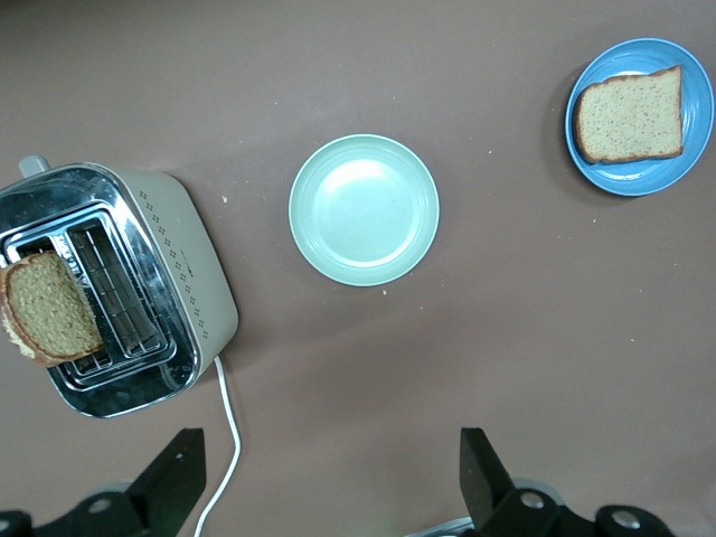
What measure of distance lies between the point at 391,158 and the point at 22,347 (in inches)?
17.54

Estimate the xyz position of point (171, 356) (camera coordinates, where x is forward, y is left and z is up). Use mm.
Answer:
(435, 192, -84)

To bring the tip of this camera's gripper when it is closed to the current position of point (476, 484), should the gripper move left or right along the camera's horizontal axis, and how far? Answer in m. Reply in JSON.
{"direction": "right", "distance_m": 0.044}

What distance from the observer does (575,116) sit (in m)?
0.57

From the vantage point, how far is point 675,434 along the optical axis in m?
0.67

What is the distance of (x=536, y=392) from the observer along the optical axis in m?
0.65

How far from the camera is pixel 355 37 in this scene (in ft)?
1.83

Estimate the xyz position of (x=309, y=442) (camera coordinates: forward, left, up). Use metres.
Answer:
(0.652, 0.079, -0.255)

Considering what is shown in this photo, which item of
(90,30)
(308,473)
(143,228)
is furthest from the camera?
(308,473)

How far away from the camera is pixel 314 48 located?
0.56 metres

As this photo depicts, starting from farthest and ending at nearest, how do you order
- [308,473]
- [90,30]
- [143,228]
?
1. [308,473]
2. [90,30]
3. [143,228]

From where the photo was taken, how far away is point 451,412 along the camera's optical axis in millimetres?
651

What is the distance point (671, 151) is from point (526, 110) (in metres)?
0.20

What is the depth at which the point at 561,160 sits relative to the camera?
0.59 metres

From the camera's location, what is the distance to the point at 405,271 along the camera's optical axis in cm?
59.3

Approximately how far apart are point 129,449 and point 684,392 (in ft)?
2.77

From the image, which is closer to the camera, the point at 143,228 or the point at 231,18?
the point at 143,228

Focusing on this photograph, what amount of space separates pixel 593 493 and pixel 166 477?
76.0cm

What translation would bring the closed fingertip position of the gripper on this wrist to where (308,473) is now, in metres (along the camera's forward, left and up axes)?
(0.497, 0.072, -0.245)

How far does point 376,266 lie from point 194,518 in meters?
0.48

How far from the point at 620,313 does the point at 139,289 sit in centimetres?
63.5

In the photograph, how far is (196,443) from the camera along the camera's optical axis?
143 mm

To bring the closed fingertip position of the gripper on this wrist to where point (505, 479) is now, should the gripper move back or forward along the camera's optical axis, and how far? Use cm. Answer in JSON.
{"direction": "back", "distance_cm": 4.8}

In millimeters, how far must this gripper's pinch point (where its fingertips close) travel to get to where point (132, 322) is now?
354

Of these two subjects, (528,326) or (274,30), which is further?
(528,326)

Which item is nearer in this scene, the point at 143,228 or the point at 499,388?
the point at 143,228

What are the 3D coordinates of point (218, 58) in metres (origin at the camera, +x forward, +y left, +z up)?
(0.558, 0.186, 0.278)
